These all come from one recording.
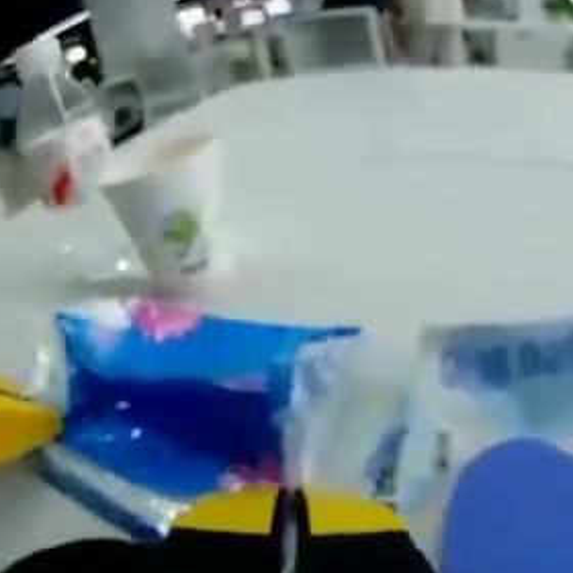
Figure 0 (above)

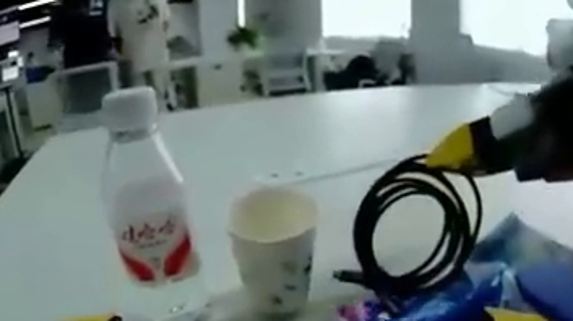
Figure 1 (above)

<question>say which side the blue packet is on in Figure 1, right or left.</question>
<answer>right</answer>
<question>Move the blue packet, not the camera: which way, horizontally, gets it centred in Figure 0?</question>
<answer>right</answer>
